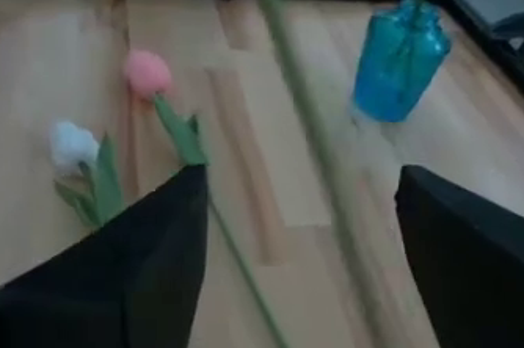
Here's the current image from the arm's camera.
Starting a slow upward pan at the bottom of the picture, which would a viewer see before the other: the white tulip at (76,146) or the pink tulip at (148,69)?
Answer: the white tulip
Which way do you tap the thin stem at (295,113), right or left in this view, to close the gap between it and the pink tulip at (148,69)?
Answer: left
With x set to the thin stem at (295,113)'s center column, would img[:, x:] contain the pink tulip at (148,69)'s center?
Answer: no
